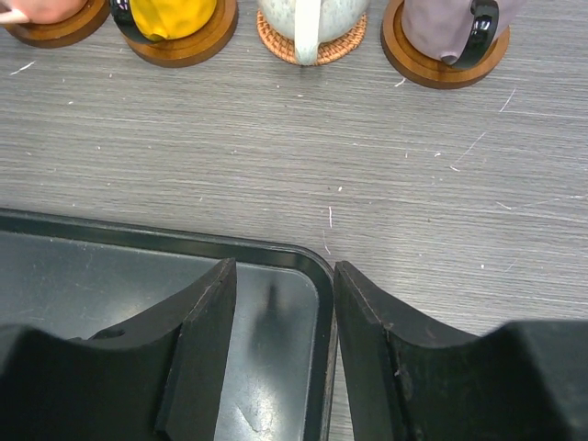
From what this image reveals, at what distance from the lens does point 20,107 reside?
0.32 m

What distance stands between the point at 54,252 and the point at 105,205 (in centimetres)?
5.3

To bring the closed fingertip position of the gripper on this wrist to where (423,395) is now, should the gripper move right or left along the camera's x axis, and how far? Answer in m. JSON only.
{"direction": "right", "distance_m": 0.024}

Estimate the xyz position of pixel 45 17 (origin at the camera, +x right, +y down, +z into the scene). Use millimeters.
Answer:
(-214, -181, 313)

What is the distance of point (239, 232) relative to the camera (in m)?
0.29

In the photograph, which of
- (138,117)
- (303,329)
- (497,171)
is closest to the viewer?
(303,329)

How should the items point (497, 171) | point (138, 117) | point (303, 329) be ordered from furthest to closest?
1. point (138, 117)
2. point (497, 171)
3. point (303, 329)

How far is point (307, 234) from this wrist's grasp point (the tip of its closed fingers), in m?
0.14

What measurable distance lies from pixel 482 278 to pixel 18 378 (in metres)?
0.30

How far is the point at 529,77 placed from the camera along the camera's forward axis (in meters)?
0.31

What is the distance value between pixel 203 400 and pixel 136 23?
258 millimetres

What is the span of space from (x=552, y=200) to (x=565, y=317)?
0.296 feet

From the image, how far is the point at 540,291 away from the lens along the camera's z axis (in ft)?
0.88

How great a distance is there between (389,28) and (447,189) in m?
0.15

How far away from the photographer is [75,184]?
300 mm

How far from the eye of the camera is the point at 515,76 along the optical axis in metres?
0.31

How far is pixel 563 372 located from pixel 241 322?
25.2 cm

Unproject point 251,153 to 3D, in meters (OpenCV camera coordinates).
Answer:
(-0.032, -0.059, 0.302)

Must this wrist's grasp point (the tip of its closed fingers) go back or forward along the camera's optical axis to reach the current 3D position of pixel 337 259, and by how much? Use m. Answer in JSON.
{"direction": "forward", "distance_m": 0.130}

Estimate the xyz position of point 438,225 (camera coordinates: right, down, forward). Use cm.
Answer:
(11.8, 0.1, 28.3)

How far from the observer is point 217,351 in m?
0.11

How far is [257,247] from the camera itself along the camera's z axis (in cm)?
26.0

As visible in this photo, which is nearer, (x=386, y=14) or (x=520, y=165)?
(x=520, y=165)

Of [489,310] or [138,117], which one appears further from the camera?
[138,117]

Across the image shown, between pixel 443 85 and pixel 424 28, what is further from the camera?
pixel 443 85

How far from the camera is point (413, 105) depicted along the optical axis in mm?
308

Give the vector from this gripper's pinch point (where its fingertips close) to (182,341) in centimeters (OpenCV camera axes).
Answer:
(-2.0, 0.6, -7.4)
